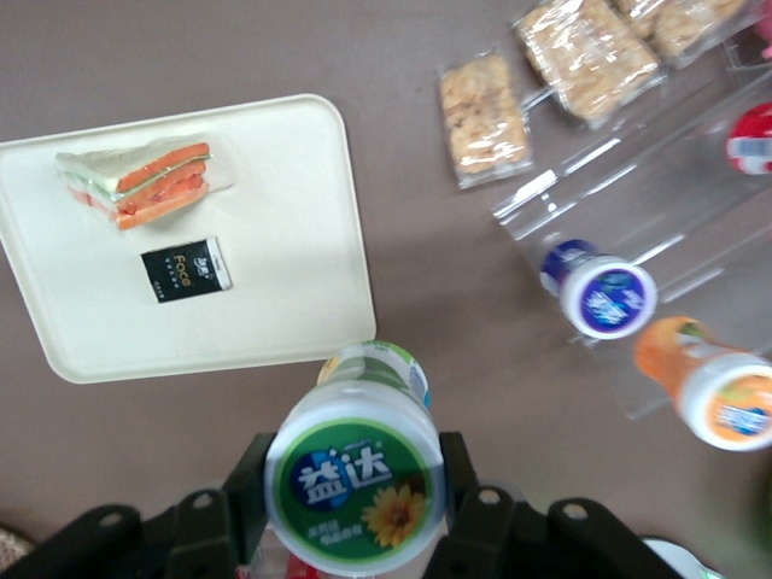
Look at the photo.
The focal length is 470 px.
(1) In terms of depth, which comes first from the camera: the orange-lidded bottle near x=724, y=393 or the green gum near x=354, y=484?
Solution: green gum
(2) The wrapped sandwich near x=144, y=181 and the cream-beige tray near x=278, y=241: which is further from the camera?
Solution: cream-beige tray
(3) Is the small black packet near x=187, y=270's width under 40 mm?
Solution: nope
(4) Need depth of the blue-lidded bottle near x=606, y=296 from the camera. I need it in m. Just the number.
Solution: 0.303
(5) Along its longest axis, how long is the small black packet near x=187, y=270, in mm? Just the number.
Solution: 74
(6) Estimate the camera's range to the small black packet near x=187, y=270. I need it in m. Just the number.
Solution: 0.464
